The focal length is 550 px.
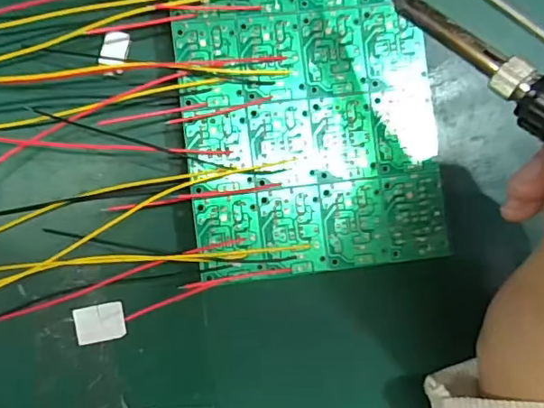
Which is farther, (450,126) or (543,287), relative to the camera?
(450,126)

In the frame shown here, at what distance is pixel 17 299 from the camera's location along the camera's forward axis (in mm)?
210

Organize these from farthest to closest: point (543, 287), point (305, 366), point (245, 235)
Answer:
1. point (305, 366)
2. point (245, 235)
3. point (543, 287)

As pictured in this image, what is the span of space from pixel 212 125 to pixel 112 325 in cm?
9.1

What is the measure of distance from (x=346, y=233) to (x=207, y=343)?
0.073 meters

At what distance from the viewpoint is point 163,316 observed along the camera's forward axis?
22.4cm

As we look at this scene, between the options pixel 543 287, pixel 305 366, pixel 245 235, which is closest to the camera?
pixel 543 287

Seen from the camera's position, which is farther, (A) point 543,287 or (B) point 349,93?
(B) point 349,93

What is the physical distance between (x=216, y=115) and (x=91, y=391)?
12.4 centimetres

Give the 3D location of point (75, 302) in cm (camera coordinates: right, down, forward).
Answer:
(-8.1, 4.1, 21.5)

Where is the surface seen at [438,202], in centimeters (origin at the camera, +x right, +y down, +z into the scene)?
(6.7, 0.0, 23.6)

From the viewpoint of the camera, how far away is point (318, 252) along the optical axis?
224 millimetres

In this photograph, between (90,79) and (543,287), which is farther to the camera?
(90,79)

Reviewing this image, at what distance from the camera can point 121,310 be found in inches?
8.62

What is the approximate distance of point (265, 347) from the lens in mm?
236

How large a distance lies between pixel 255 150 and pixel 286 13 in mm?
57

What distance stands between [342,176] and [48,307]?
0.131 metres

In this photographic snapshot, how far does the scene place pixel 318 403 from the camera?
0.791 feet

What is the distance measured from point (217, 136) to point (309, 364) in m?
0.107

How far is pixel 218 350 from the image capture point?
228 millimetres

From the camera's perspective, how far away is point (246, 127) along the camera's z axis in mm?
219

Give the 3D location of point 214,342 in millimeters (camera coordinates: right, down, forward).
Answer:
(-25, 58, 228)

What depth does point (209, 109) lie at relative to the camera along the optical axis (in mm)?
216
